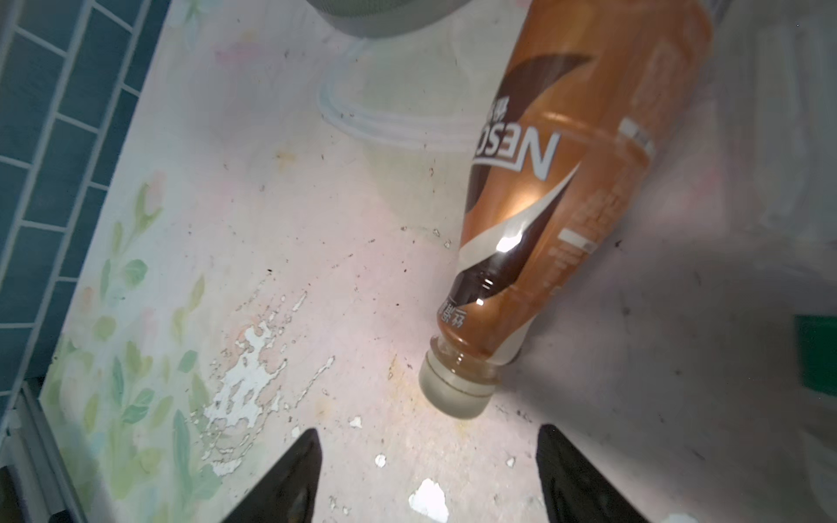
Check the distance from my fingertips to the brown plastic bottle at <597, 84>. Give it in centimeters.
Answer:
Approx. 11.2 centimeters.
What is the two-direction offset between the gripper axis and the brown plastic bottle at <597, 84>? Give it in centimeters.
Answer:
4.9 centimeters to the right; 9.5 centimeters up.
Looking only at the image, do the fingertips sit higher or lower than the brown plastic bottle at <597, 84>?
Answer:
Lower.
